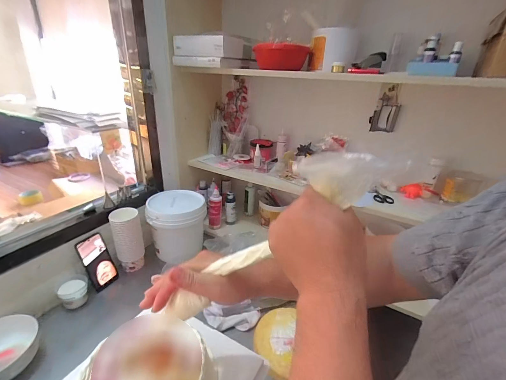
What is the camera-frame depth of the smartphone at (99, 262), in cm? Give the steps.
Opposite edges: (86, 238), (108, 285)
True size across the line of sight ≈ 16.2 cm
Apparent size = √((108 - 86)² + (285 - 238)²) = 52 px
Focal length ≈ 250 px
Depth = focal length · true size / apparent size = 250 · 16.2 / 52 = 77.9 cm
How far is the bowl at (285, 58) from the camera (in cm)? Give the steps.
Opposite edges: (253, 50), (309, 52)
True size across the line of sight ≈ 17.3 cm
Apparent size = √((309 - 253)² + (52 - 50)²) = 56 px
Depth = focal length · true size / apparent size = 250 · 17.3 / 56 = 77.2 cm
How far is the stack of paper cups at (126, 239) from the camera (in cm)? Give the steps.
Opposite edges: (121, 207), (136, 271)
True size across the line of sight ≈ 21.6 cm
Apparent size = √((136 - 121)² + (271 - 207)²) = 66 px
Depth = focal length · true size / apparent size = 250 · 21.6 / 66 = 81.8 cm
